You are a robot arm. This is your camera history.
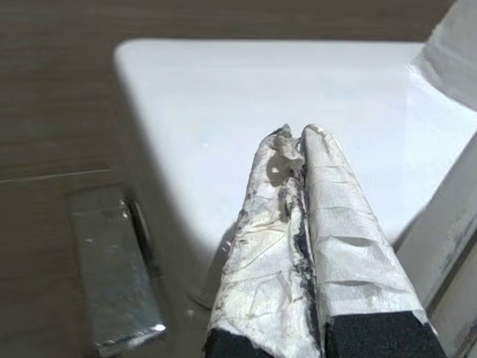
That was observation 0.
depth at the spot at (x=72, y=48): 14 inches.
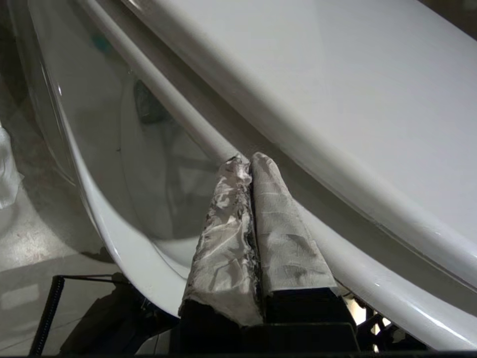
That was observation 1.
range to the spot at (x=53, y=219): 26 inches.
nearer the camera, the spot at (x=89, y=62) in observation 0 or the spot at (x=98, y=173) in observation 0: The spot at (x=89, y=62) in observation 0.
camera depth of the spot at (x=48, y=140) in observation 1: 25 inches.
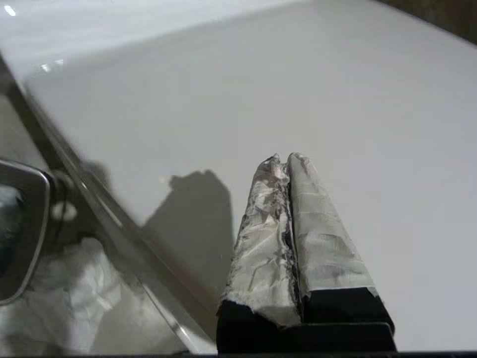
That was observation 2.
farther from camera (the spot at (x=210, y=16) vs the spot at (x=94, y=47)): The spot at (x=210, y=16).
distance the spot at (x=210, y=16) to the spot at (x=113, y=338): 26 inches.
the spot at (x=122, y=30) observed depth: 14 inches.
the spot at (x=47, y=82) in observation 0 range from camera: 14 inches.
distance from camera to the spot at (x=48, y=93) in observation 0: 14 inches.
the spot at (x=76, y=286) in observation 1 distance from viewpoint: 27 inches.
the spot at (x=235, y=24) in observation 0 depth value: 16 inches.
